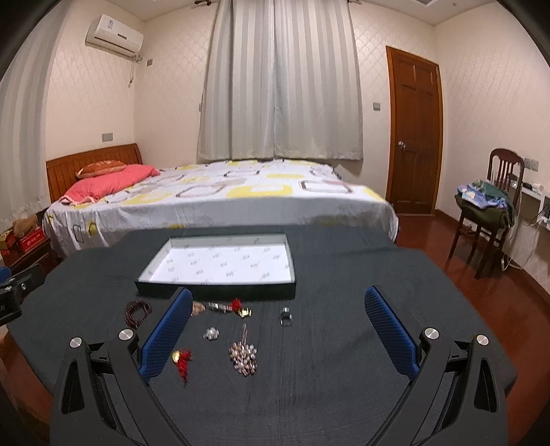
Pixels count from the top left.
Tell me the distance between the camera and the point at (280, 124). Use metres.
approx. 1.90 m
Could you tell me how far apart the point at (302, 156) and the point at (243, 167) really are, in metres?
approx. 0.62 m
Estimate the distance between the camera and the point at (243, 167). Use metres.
approx. 1.70 m
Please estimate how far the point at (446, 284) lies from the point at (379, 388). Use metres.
approx. 0.31 m
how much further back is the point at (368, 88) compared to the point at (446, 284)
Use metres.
approx. 1.40 m
